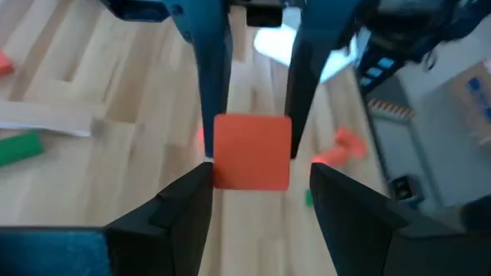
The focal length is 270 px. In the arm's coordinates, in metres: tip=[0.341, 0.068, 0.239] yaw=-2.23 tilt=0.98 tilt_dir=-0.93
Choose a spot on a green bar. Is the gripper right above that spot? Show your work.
Green bar: at (1, 152)
Going straight down, the gripper lands at: (267, 176)
Error right in the picture ≈ -0.195 m
Error up in the picture ≈ 0.088 m
Picture right, in the arm's axes = (cos(yaw), sin(yaw)) = (cos(-2.23), sin(-2.23)) = (-0.612, -0.790)
Picture up, in the arm's axes = (-sin(yaw), cos(yaw)) = (0.790, -0.612)
Move = error right × picture right + error up × picture up = -0.195 × (-0.612, -0.790) + 0.088 × (0.790, -0.612) = (0.189, 0.100) m
New position = tip + move = (0.341, 0.068) + (0.189, 0.100) = (0.530, 0.168) m
Length of the move = √(0.189² + 0.100²) = 0.214 m
Lined up (within 0.02 m)? 0.214 ≥ 0.02, so no
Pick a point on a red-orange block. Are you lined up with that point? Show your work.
Red-orange block: at (251, 136)
Going straight down, the gripper lands at: (267, 176)
Error right in the picture ≈ -0.011 m
Error up in the picture ≈ 0.012 m
Picture right, in the arm's axes = (cos(yaw), sin(yaw)) = (cos(-2.23), sin(-2.23)) = (-0.612, -0.790)
Picture up, in the arm's axes = (-sin(yaw), cos(yaw)) = (0.790, -0.612)
Move = error right × picture right + error up × picture up = -0.011 × (-0.612, -0.790) + 0.012 × (0.790, -0.612) = (0.016, 0.001) m
New position = tip + move = (0.341, 0.068) + (0.016, 0.001) = (0.357, 0.069) m
Length of the move = √(0.016² + 0.001²) = 0.016 m
Lined up (within 0.02 m)? 0.016 < 0.02, so yes
